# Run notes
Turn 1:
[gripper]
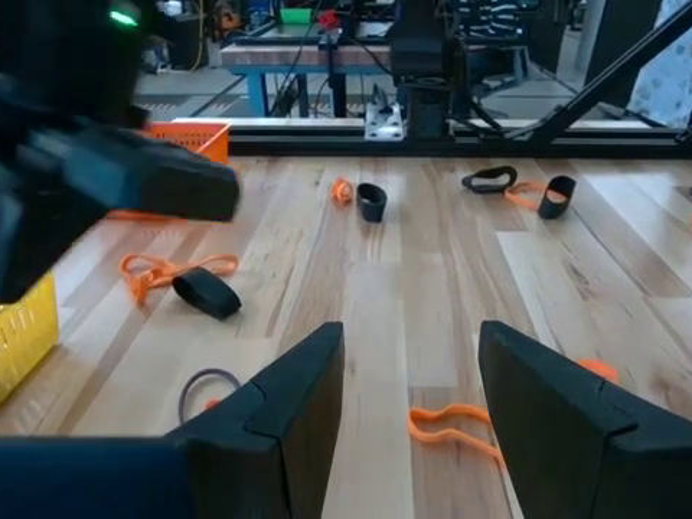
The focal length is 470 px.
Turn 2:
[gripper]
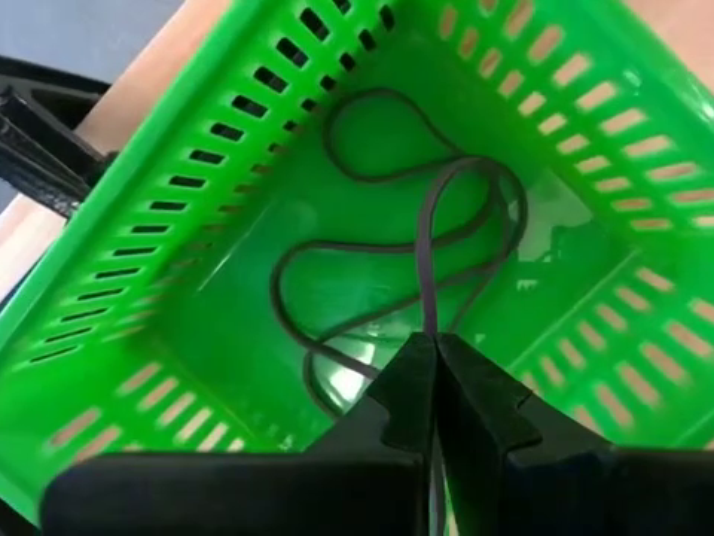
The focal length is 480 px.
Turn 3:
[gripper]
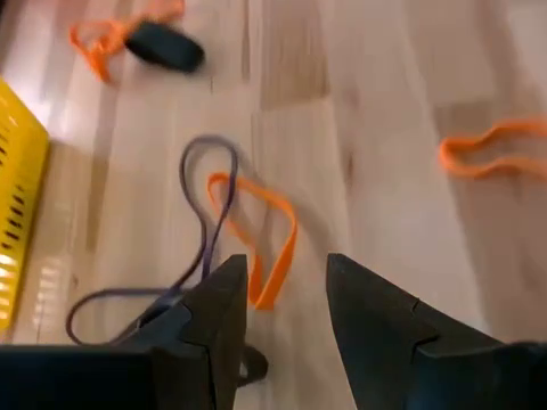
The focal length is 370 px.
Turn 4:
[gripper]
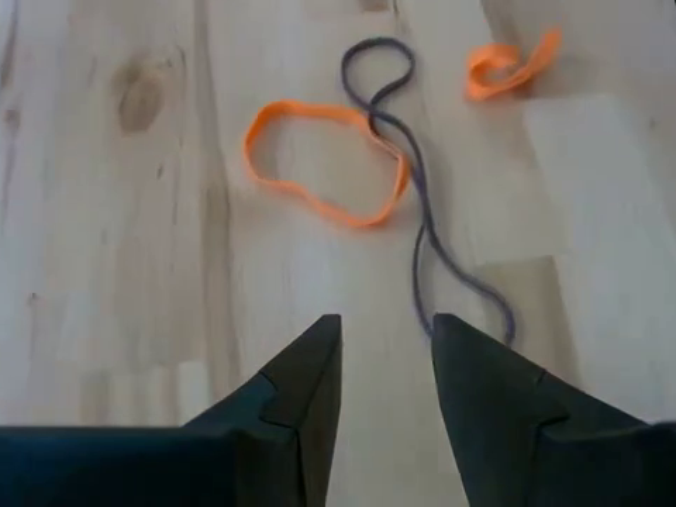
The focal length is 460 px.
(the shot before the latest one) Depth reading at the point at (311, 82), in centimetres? 20.0
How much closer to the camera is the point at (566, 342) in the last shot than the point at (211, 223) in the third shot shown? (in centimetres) 3.0
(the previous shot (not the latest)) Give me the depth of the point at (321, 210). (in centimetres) 17.0
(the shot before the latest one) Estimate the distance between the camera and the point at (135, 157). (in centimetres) 21.3
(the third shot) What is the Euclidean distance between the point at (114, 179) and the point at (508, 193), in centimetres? 19.7
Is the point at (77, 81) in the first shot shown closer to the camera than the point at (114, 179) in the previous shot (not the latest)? Yes
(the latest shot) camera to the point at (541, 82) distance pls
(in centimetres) 19.4
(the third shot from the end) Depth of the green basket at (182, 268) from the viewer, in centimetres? 13.9
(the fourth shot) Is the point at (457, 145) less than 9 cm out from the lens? No
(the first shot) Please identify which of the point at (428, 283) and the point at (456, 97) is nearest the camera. point at (428, 283)
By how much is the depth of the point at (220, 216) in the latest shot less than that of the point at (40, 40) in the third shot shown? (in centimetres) 11.8
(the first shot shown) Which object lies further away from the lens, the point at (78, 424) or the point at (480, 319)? point at (480, 319)
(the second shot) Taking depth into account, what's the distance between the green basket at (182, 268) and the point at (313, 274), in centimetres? 3.6
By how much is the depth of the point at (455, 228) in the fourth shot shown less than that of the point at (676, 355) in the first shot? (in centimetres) 11.1
